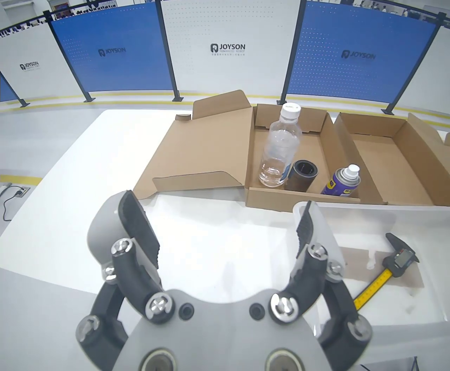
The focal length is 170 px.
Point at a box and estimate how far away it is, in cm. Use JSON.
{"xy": [274, 200], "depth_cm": 33.8}
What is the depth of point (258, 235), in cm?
33.3
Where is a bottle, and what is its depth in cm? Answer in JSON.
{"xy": [280, 147], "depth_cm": 30.5}
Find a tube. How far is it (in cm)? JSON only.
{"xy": [303, 174], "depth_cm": 33.2}
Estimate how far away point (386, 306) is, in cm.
25.2
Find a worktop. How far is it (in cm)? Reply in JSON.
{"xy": [88, 168], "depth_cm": 45.8}
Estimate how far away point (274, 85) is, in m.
2.158
